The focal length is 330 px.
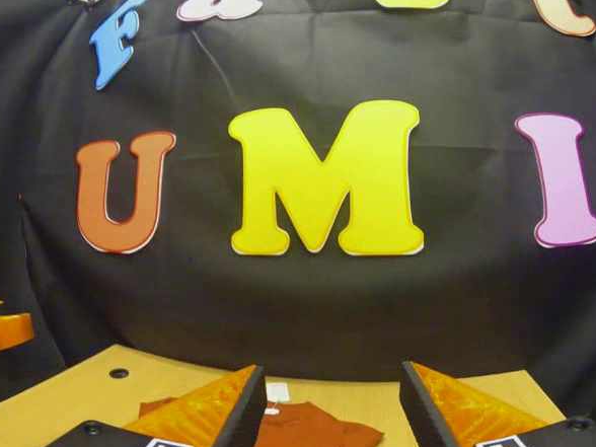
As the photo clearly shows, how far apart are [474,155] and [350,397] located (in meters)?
0.61

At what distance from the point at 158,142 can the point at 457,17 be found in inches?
30.75

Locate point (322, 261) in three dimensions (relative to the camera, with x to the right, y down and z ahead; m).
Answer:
(0.046, 0.080, 0.601)

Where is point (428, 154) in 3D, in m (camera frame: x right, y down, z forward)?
(0.242, -0.148, 0.561)

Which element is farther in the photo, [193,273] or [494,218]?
[193,273]

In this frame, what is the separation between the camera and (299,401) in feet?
1.88

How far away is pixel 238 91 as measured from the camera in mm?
635

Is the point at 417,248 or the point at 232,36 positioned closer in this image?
the point at 417,248

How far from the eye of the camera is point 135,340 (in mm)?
758

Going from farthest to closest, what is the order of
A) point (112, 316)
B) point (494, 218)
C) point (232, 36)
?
1. point (112, 316)
2. point (232, 36)
3. point (494, 218)

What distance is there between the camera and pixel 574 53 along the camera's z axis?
465 millimetres

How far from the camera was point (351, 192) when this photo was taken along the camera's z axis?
0.59 meters

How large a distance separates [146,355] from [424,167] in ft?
2.80

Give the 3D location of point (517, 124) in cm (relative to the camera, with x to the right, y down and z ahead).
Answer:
(44.0, -23.4, 52.1)

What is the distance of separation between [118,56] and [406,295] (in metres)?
1.01

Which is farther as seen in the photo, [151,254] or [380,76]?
[151,254]

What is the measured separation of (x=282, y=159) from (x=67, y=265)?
690 millimetres

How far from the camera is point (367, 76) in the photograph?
0.59 metres

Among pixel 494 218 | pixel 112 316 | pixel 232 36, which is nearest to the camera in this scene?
pixel 494 218

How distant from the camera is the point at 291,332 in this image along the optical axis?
0.64 metres

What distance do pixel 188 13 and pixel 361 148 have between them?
0.66 metres

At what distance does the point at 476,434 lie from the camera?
0.07 m

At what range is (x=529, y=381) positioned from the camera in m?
0.51
